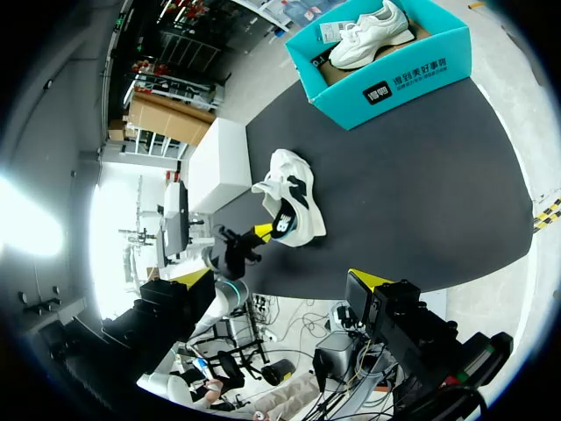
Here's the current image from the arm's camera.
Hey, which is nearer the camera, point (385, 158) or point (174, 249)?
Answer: Of point (385, 158) and point (174, 249), the one in front from the camera's view is point (385, 158).
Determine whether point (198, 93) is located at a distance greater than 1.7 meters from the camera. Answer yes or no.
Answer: yes
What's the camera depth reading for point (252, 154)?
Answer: The camera sees point (252, 154) at a depth of 0.7 meters.
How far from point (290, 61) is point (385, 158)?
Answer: The distance of point (385, 158) from point (290, 61) is about 2.1 meters.
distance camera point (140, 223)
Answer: The estimated depth of point (140, 223) from the camera is 3.2 meters.
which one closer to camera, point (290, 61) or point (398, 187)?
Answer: Of point (290, 61) and point (398, 187), the lower depth value goes to point (398, 187).
